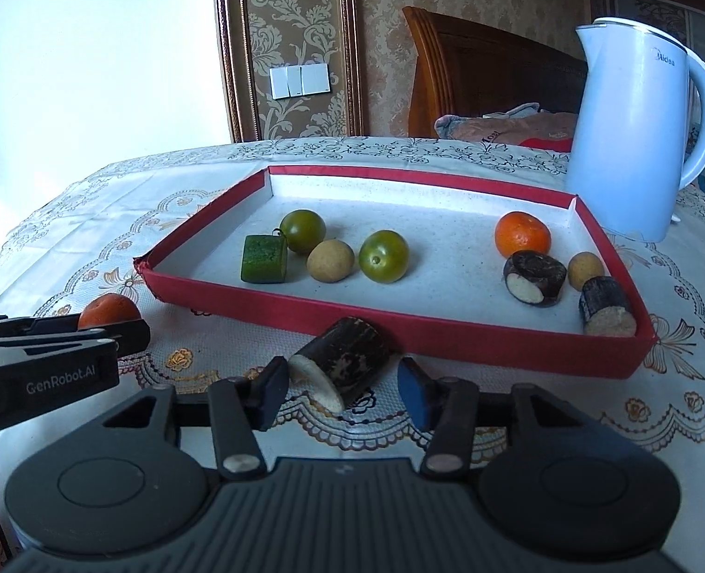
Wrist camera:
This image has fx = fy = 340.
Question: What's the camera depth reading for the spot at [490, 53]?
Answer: 108.7cm

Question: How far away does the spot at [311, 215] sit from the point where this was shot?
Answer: 25.2cm

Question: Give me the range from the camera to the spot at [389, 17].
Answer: 90.0cm

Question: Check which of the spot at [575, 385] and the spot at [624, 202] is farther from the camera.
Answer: the spot at [624, 202]

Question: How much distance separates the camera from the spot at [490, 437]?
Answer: 13.5cm

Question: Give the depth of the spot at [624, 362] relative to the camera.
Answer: 14.1cm

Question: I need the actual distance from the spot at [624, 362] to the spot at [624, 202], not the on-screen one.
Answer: 22.5cm

